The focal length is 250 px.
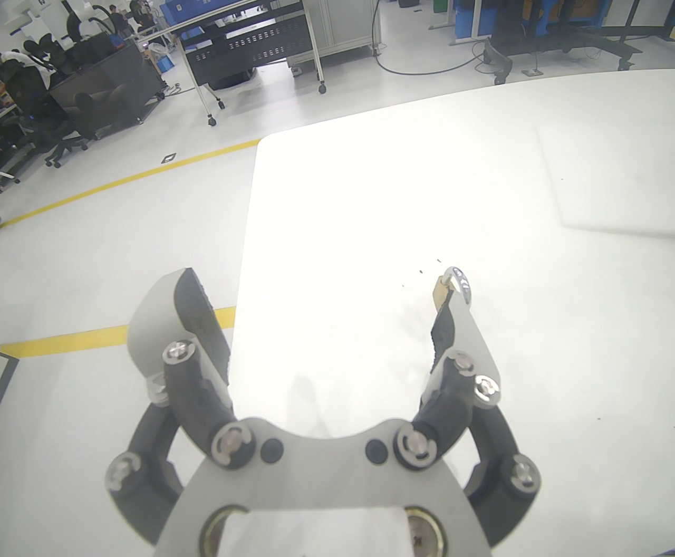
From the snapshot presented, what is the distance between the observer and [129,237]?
1523 mm

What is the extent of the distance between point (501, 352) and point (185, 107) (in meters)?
3.544

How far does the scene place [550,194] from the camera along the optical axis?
0.272 m

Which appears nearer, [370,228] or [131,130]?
[370,228]

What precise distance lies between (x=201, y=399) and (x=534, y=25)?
2900 mm

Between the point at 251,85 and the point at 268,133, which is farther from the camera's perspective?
the point at 251,85

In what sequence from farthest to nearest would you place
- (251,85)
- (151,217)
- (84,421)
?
(251,85) > (151,217) > (84,421)

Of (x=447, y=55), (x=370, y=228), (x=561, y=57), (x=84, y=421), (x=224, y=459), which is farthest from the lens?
(x=447, y=55)

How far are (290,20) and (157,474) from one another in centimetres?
277.0

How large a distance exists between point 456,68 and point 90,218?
3130 mm

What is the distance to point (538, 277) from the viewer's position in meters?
0.228

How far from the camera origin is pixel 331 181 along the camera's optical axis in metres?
0.349

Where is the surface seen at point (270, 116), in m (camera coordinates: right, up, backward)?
(-0.484, 1.357, -2.078)

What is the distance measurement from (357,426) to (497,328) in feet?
0.472

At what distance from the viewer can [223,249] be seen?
4.220 feet

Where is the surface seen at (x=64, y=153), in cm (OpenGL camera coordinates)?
(-319.9, 150.3, -279.1)

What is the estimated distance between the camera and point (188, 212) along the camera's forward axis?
153.5 centimetres

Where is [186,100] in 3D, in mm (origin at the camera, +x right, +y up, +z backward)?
(-1633, 2053, -2797)

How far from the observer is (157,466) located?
69mm

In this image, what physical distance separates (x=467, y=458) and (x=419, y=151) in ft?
1.170

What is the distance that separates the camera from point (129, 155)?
223.5 centimetres

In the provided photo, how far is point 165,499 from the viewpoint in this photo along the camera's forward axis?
0.062 meters
